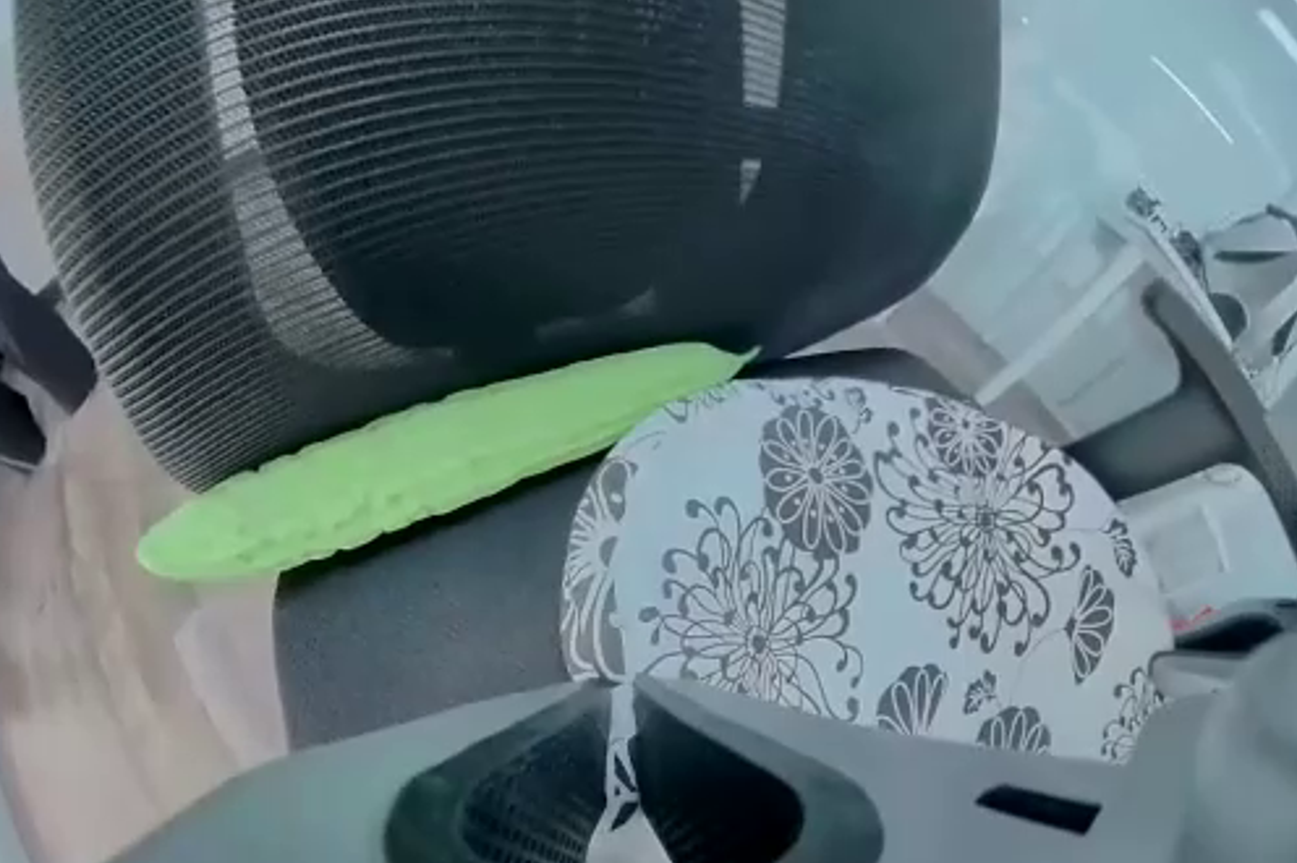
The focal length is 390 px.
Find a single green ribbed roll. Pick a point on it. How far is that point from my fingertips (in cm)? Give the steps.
Where the fingertips would meet: at (633, 667), depth ≈ 11.0 cm
Single green ribbed roll: at (437, 456), depth ≈ 15.3 cm
Ahead = object depth - fingertip depth = 15.3 - 11.0 = 4.3 cm
Right of the fingertips ≈ -7.6 cm
Down from the fingertips ≈ -6.5 cm
Total distance = √(ahead² + right² + down²) = √(4.3² + (-7.6)² + (-6.5)²) = 10.9 cm
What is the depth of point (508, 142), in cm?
9.6
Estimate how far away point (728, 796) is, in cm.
7.0
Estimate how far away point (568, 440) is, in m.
0.18
